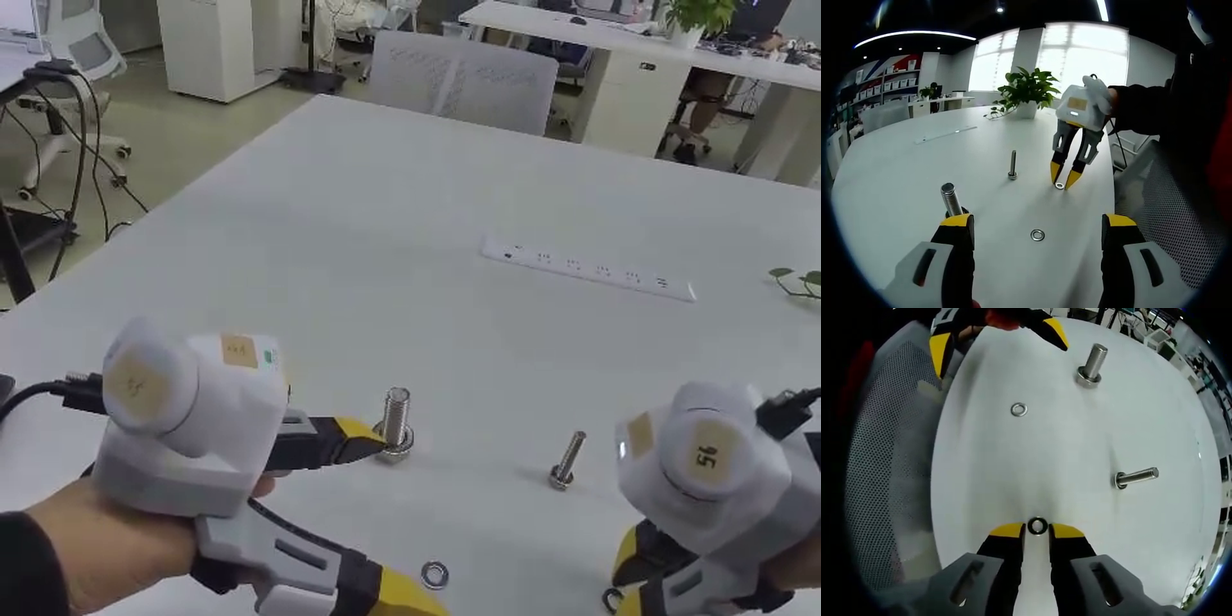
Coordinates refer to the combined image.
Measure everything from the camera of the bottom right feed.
**I'd like the distance from the camera to the small silver steel washer at [1031, 526].**
approximately 12.3 centimeters

**Okay, the spot at [913, 452] versus the spot at [1047, 566]: which one's closer to the camera?**
the spot at [1047, 566]

**For my depth test, please say which of the spot at [1008, 375] and the spot at [1101, 532] is the farther object.**
the spot at [1008, 375]

**Of the two, the spot at [1031, 460] and the spot at [975, 387], which is closest to the camera?**
the spot at [1031, 460]

**Camera-to-spot at [1054, 420] range?**
approximately 14.6 centimeters

**Calculate the distance from the spot at [1054, 420] to the small silver steel washer at [1031, 526].**
approximately 11.5 centimeters

